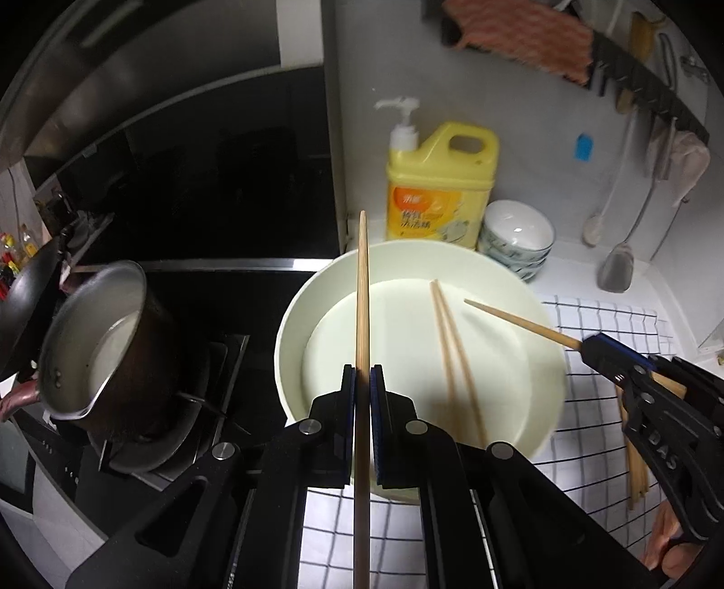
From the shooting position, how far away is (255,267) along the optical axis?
16.97 inches

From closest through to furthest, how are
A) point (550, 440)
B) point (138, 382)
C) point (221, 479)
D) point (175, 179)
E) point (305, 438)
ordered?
point (221, 479) < point (305, 438) < point (138, 382) < point (550, 440) < point (175, 179)

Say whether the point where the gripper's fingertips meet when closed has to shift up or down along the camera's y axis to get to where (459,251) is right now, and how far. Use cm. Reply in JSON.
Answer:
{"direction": "up", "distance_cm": 10.0}

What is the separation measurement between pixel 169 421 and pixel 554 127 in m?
0.63

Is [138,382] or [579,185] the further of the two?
[579,185]

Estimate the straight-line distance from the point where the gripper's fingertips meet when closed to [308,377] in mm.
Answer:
170

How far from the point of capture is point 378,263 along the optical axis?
34.8 cm

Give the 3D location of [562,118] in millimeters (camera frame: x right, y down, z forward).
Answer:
(298, -275, 262)

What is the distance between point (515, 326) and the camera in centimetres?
31.0

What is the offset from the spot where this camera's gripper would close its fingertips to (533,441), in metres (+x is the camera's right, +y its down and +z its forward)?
(0.153, 0.089, 0.060)

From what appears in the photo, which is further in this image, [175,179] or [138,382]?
[175,179]

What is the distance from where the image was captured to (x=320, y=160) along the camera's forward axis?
0.993ft

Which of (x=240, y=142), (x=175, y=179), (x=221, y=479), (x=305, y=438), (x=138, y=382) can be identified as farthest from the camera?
(x=175, y=179)

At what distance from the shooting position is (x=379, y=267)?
35.3cm

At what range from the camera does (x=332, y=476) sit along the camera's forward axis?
0.204ft

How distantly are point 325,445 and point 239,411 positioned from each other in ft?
0.85

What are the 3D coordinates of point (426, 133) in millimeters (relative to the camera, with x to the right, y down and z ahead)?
(90, -239, 334)

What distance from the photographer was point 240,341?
0.34 m

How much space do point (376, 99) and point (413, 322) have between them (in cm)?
30.2

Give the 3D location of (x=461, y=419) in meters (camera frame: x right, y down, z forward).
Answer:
(0.099, 0.116, 0.248)

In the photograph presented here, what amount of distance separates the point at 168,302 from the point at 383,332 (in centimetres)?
36.7

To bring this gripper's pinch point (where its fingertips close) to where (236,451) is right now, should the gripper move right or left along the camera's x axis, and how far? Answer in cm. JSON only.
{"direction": "left", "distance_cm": 3.3}

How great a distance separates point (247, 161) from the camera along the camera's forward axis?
301 millimetres

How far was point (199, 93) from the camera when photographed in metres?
0.22

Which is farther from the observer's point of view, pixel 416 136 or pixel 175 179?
pixel 175 179

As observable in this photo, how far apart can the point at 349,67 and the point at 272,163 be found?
0.555 feet

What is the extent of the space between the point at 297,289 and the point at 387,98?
30.3 centimetres
